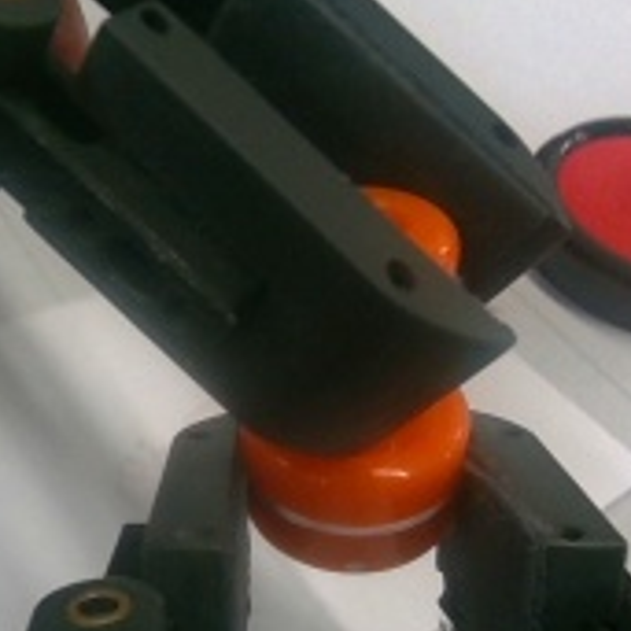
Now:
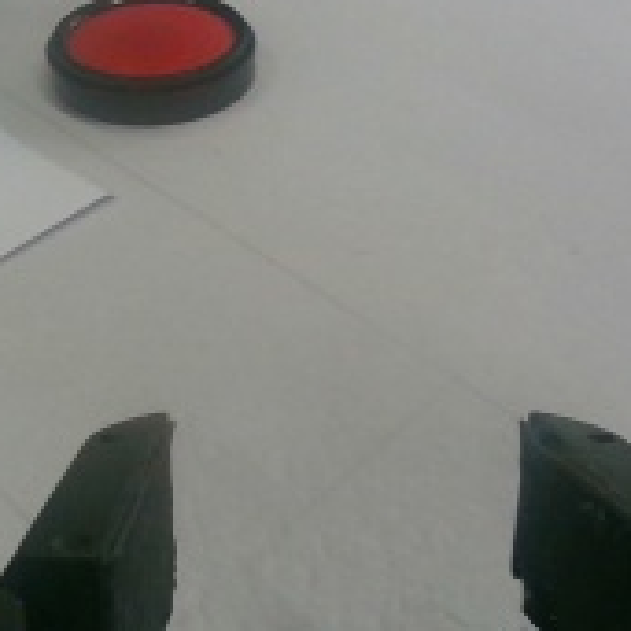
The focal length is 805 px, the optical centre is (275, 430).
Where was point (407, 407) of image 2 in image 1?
out of view
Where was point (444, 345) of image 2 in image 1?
out of view
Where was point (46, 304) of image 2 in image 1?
out of view
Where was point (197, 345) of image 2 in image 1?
out of view
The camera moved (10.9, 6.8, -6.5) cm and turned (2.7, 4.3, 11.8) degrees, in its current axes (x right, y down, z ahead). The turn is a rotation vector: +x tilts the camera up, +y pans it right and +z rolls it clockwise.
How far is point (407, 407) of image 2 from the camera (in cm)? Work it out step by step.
Match in image 1: out of view, so can't triangulate
Depth ≈ 17.9 cm
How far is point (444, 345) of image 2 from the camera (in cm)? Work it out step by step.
Match in image 1: out of view, so can't triangulate
Depth ≈ 19.2 cm
